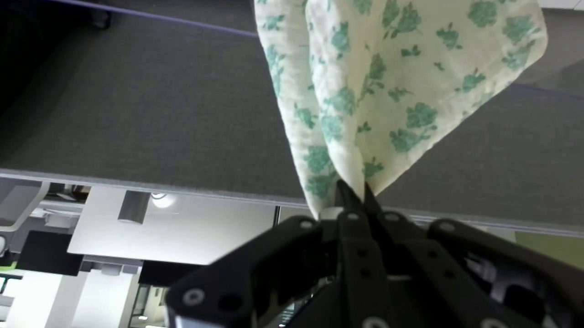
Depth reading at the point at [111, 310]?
~115.6 inches

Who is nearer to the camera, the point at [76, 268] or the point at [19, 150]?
The point at [19, 150]

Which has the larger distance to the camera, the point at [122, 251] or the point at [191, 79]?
The point at [122, 251]

